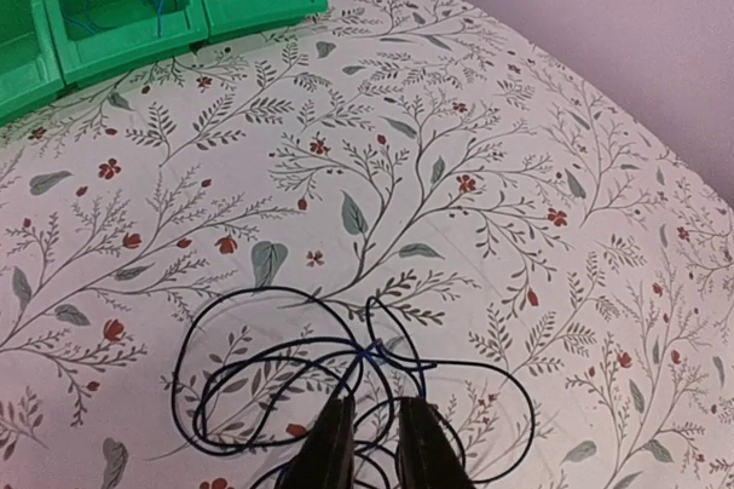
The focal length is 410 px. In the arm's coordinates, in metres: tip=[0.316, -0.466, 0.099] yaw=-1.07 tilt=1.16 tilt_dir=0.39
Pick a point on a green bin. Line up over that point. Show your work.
Green bin: pixel (25, 72)
Where the gripper would land: (329, 449)
Offset right in the picture ≈ -0.240 m
Offset up in the picture ≈ 0.184 m
Picture right, in the arm's axes = (cos(yaw), sin(yaw)) = (cos(-1.07), sin(-1.07)) = (0.480, -0.877)
Picture up, in the arm's axes = (-sin(yaw), cos(yaw)) = (0.877, 0.480)
Move = offset right × picture right + offset up × picture up = -0.240 × (0.480, -0.877) + 0.184 × (0.877, 0.480) = (0.046, 0.299) m
New position = tip + move = (0.316, -0.466) + (0.046, 0.299) = (0.362, -0.167) m
Distance to move = √(0.046² + 0.299²) = 0.303 m
Lined up before moving (within 0.02 m)? 0.303 ≥ 0.02, so no
